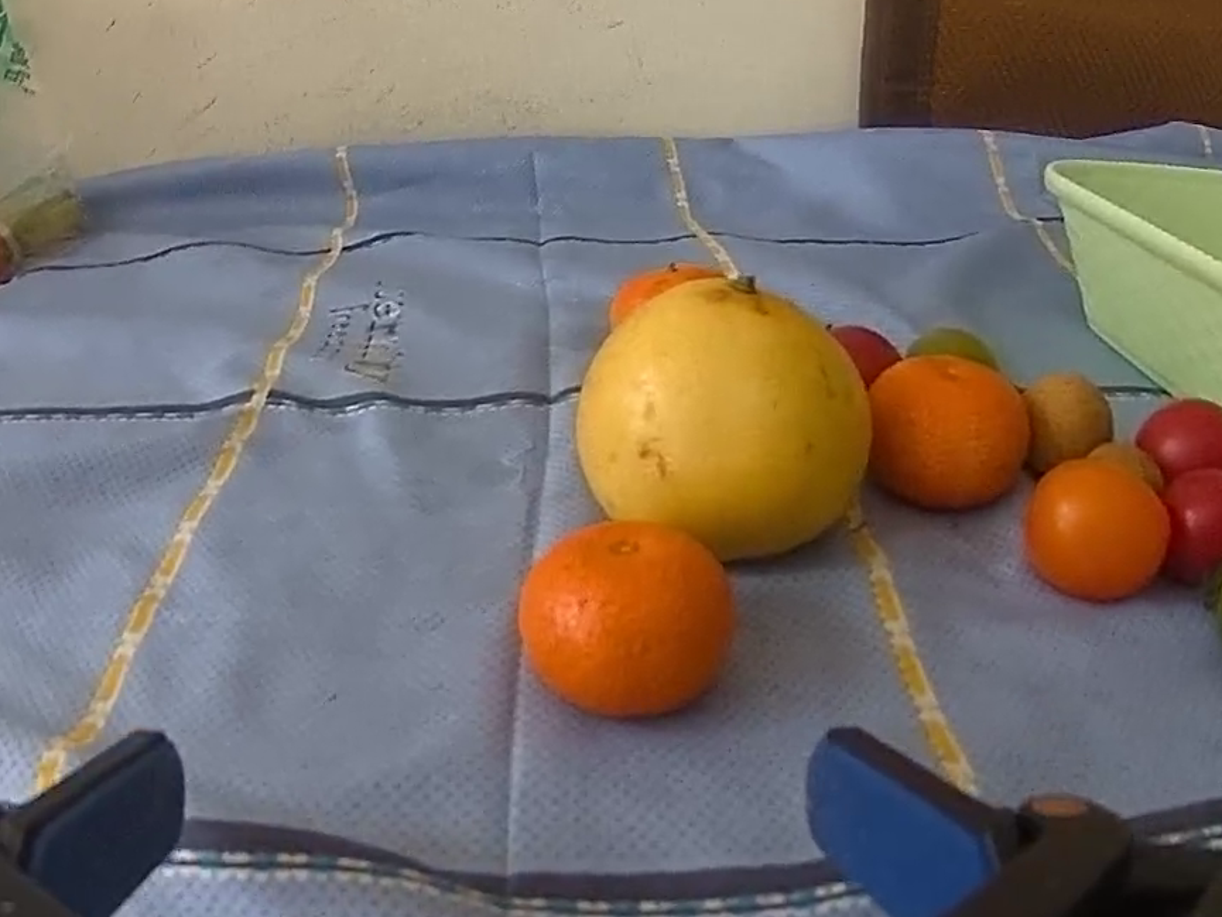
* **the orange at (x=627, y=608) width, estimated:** 3.8 centimeters
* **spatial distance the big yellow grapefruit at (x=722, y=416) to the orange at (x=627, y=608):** 4.7 centimeters
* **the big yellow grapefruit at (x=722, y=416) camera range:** 20.1 centimeters
